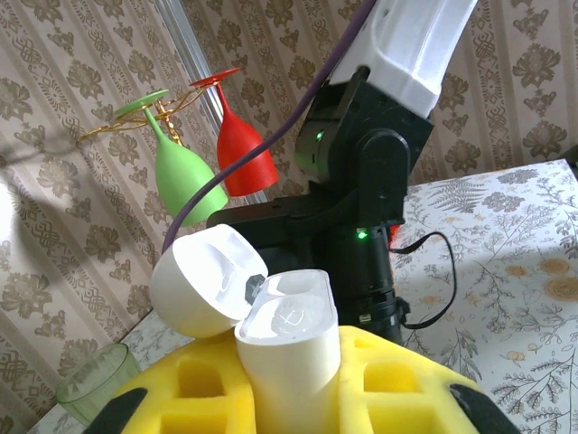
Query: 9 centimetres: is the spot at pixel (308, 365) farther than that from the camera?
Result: No
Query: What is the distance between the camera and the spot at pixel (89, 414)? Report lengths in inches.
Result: About 14.5 inches
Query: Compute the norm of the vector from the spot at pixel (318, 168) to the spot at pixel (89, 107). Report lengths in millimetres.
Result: About 607 millimetres
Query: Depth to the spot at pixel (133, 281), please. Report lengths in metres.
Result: About 0.675 metres
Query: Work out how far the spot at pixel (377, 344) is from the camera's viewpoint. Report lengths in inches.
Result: About 3.1 inches
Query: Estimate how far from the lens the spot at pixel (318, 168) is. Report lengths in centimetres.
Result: About 22.2 centimetres
